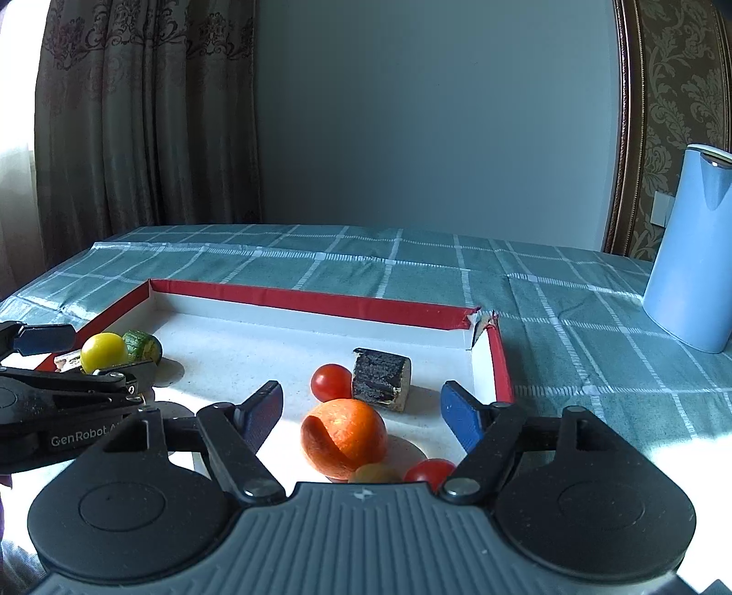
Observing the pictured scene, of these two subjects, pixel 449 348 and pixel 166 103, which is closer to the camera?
pixel 449 348

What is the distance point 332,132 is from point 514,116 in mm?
597

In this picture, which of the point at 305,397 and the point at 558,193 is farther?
the point at 558,193

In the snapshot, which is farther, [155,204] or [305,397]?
[155,204]

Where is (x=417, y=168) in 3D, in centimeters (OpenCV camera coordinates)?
(17.4, -42.7, 100.4)

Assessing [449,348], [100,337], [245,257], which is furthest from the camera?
[245,257]

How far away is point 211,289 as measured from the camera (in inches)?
11.51

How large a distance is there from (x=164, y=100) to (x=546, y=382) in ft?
3.686

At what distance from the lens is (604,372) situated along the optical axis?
0.231 metres

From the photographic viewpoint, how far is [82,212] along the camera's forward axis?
708 mm

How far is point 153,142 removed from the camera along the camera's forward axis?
81.8 cm

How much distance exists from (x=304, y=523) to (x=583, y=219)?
41.52 inches

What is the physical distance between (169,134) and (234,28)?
554 millimetres

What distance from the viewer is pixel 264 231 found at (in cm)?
55.6

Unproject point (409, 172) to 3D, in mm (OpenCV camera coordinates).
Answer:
(150, -418, 1020)

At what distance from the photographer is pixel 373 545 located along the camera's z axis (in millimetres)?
43

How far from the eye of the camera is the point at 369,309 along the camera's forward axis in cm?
27.2

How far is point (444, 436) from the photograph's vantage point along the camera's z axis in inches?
7.55

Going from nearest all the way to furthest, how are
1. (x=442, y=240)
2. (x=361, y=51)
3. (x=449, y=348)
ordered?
(x=449, y=348) < (x=442, y=240) < (x=361, y=51)

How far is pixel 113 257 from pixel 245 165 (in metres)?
0.882

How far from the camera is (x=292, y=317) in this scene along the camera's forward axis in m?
0.283

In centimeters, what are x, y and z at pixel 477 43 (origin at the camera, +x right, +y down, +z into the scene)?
(33.8, -76.6, 74.3)

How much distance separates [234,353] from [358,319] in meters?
0.103
